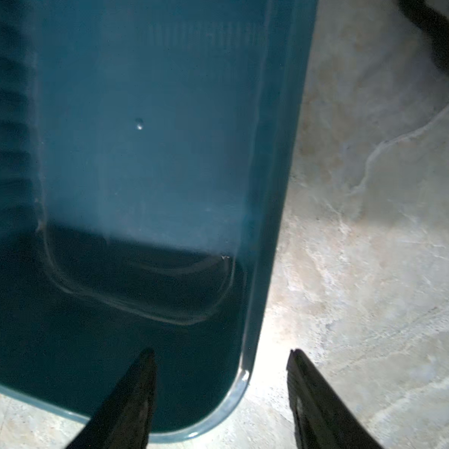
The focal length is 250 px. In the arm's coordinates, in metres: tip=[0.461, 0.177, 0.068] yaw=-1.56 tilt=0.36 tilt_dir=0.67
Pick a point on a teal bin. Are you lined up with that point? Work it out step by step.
Teal bin: at (82, 131)
Spot straight below the gripper: (239, 294)
Error right in the image ≈ -0.098 m
Error up in the image ≈ 0.089 m
Image right, in the arm's axes = (cos(yaw), sin(yaw)) = (cos(-1.56), sin(-1.56)) = (0.011, -1.000)
Image up, in the arm's axes = (-sin(yaw), cos(yaw)) = (1.000, 0.011)
Move = error right × image right + error up × image up = -0.098 × (0.011, -1.000) + 0.089 × (1.000, 0.011) = (0.088, 0.099) m
Target = tip + move = (0.461, 0.177) + (0.088, 0.099) = (0.549, 0.276) m
Length of the move = √(0.088² + 0.099²) = 0.132 m
Lined up (within 0.02 m)? 0.132 ≥ 0.02, so no
